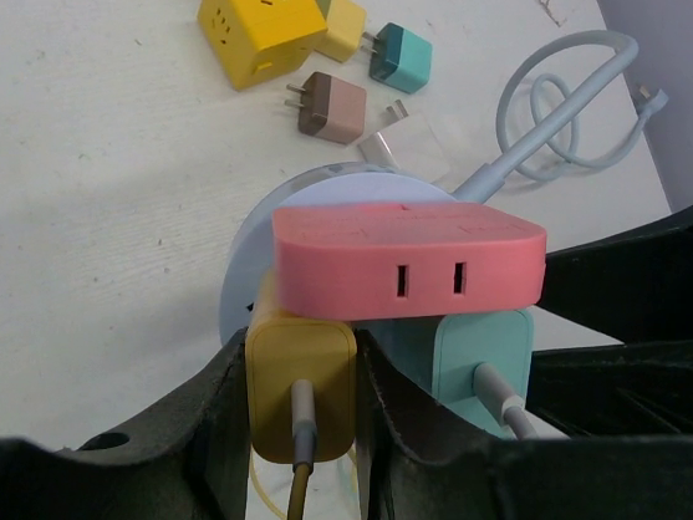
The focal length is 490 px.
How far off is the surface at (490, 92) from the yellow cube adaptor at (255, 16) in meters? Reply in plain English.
Estimated: 0.256 meters.
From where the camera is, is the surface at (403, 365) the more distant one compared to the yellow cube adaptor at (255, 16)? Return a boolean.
false
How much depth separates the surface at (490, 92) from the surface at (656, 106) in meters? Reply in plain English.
By about 0.105 meters.
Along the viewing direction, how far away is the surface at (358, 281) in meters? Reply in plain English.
About 0.100 meters from the camera.
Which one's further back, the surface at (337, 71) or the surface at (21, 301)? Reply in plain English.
The surface at (337, 71).
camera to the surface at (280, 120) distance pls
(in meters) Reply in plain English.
Its depth is about 0.360 meters.
